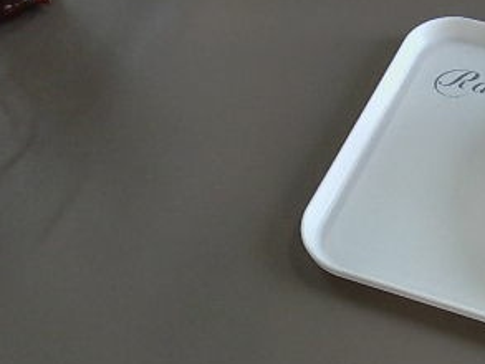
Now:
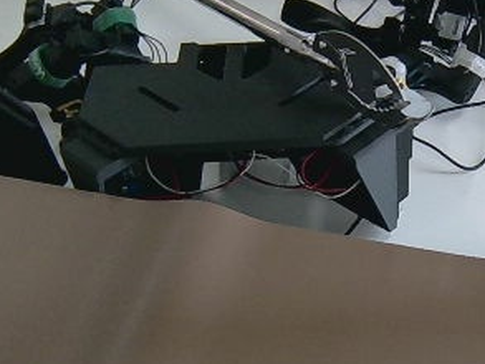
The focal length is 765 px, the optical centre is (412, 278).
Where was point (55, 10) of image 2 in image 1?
out of view
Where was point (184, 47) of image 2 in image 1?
out of view
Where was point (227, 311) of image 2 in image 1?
out of view
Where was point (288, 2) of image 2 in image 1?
out of view
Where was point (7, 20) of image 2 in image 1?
out of view
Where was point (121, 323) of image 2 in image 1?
out of view
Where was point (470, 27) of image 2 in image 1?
out of view
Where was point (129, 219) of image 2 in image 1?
out of view
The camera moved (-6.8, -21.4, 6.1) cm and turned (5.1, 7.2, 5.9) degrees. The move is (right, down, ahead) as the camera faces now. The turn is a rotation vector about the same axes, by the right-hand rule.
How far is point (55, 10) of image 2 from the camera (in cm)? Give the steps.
Match in image 1: out of view, so can't triangulate
Depth by eye ~ 76.9 cm
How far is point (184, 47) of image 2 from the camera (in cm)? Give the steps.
Match in image 1: out of view, so can't triangulate
Depth by eye ~ 69.5 cm
